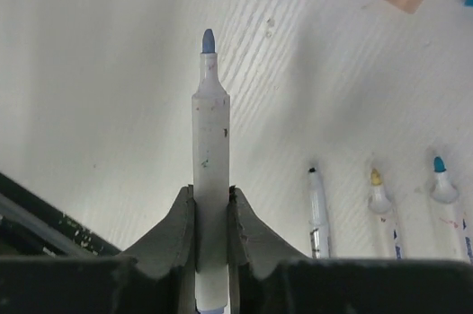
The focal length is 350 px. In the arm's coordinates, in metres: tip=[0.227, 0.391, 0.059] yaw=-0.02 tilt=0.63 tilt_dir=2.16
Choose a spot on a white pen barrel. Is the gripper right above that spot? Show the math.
White pen barrel: pixel (211, 100)
Going straight down, the gripper lands at: (248, 152)
Error right in the image ~ 0.007 m (measured parallel to the ground, though from here the point appears left of the landing spot)
Error up in the image ~ 0.044 m
Image right, in the arm's axes = (cos(yaw), sin(yaw)) = (cos(-0.02), sin(-0.02)) = (1.000, -0.020)
Image up, in the arm's axes = (-sin(yaw), cos(yaw)) = (0.020, 1.000)
Move = error right * image right + error up * image up = 0.007 * (1.000, -0.020) + 0.044 * (0.020, 1.000) = (0.008, 0.044) m
Goal = tip + move = (0.227, 0.391) + (0.008, 0.044) = (0.235, 0.435) m
Distance to move = sqrt(0.008**2 + 0.044**2) = 0.045 m
Lined up (within 0.02 m)? 0.045 >= 0.02, so no
